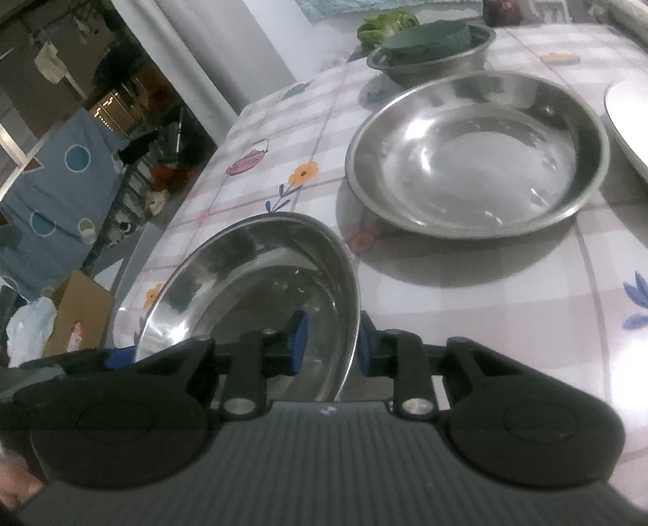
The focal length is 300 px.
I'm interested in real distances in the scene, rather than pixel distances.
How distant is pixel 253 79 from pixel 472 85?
166.0 cm

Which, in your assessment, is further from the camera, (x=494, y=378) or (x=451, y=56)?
(x=451, y=56)

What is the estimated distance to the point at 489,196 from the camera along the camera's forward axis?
0.183 metres

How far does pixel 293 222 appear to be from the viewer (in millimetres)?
188

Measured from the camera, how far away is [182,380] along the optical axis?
62 millimetres

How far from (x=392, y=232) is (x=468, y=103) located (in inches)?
5.99

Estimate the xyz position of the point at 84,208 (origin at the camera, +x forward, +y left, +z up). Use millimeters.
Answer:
(1653, 1762, 276)

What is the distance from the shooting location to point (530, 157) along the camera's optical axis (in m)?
0.183

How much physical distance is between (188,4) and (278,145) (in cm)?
154.1

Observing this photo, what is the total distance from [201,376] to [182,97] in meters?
1.716

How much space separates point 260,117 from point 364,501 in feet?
1.872

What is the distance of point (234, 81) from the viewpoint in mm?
1432

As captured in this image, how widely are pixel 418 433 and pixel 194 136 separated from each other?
2.105 metres

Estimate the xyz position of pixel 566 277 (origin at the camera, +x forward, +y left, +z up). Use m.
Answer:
(0.127, -0.129, -0.017)

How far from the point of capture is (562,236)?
0.140 m

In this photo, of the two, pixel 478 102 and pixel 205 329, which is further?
pixel 478 102

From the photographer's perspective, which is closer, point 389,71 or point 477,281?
point 477,281

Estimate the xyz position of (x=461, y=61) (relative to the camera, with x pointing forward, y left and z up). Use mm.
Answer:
(246, -137, 189)

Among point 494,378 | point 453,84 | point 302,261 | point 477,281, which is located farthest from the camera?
point 453,84

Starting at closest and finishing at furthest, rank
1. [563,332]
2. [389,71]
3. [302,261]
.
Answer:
[563,332], [302,261], [389,71]

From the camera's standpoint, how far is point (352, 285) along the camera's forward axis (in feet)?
0.458

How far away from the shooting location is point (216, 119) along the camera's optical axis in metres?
1.505

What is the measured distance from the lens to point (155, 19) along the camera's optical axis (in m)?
1.022
